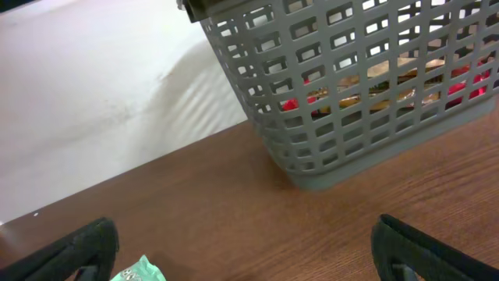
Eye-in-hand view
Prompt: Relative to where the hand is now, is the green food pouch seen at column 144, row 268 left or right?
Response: Left

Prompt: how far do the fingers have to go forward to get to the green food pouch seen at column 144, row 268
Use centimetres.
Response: 13.4cm

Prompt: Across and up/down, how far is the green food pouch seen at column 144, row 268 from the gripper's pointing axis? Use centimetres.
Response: 12.7cm to the left; 20.0cm down

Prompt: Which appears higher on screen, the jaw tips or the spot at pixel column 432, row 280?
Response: The jaw tips

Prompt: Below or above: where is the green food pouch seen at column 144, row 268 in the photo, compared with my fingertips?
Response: Below

